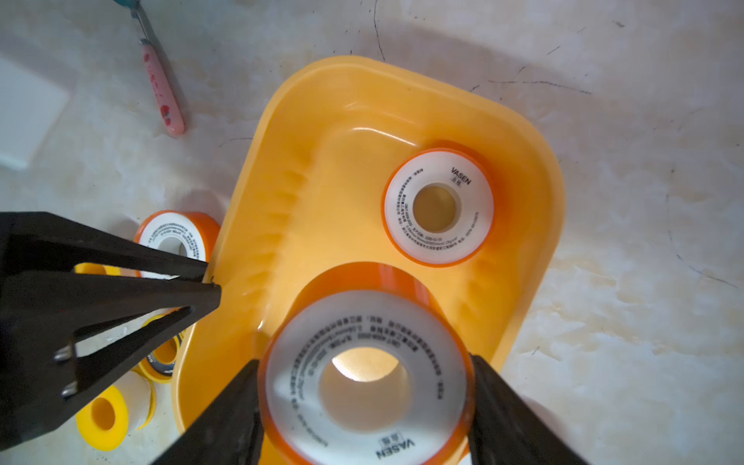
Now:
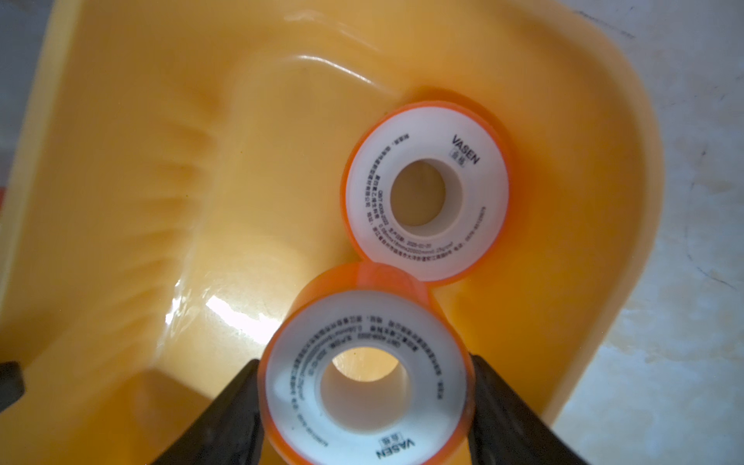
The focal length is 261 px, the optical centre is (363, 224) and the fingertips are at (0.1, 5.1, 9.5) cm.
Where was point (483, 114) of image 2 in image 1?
[472, 154]
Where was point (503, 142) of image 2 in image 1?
[486, 170]
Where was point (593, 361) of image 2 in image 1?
[597, 348]
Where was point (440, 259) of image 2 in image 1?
[449, 249]
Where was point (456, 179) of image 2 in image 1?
[456, 195]
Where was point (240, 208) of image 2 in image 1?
[319, 221]
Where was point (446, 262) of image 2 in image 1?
[453, 250]
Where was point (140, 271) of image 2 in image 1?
[261, 258]
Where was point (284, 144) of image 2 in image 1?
[346, 180]
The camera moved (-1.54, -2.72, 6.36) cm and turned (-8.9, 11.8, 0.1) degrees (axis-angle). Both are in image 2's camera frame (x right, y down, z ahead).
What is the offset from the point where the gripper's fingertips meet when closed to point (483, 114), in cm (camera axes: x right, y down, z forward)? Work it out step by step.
Same point in image 1: (472, 154)
Lens distortion: small
With the camera's turn undone = (472, 154) rotated by (8.9, -11.8, -0.1) degrees = (417, 114)
Shift in x = 417 − 483 = -66 px
Pixels from centre = 417 − 363 = 54 px
Depth = (focal length × move right − pixels from centre × move ahead) / shift = (261 × (-1.54) − 54 × 6.36) / (-66) = (-401.94 − 343.44) / (-66) = -745.38 / (-66) = 11.3 cm
Right of the camera ≈ 5.2 cm
Down from the camera ≈ -4.5 cm
From the fingertips = (right, down, depth) − fingertips = (5.2, -4.5, 11.3) − (0.1, 5.1, 9.5) = (5.1, -9.6, 1.8) cm
Is that point where the fingertips would close? no
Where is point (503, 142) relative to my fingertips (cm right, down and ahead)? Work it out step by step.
Same point in image 1: (486, 170)
Lens distortion: small
With the camera's turn undone = (486, 170) rotated by (8.9, -11.8, -0.1) degrees = (429, 131)
Shift in x = 429 − 503 = -74 px
Pixels from centre = 429 − 363 = 66 px
Depth = (focal length × move right − pixels from centre × move ahead) / shift = (261 × (-1.54) − 66 × 6.36) / (-74) = (-401.94 − 419.76) / (-74) = -821.7 / (-74) = 11.1 cm
Right of the camera ≈ 5.9 cm
Down from the camera ≈ -3.3 cm
From the fingertips = (right, down, depth) − fingertips = (5.9, -3.3, 11.1) − (0.1, 5.1, 9.5) = (5.8, -8.4, 1.6) cm
Is that point where the fingertips would close? no
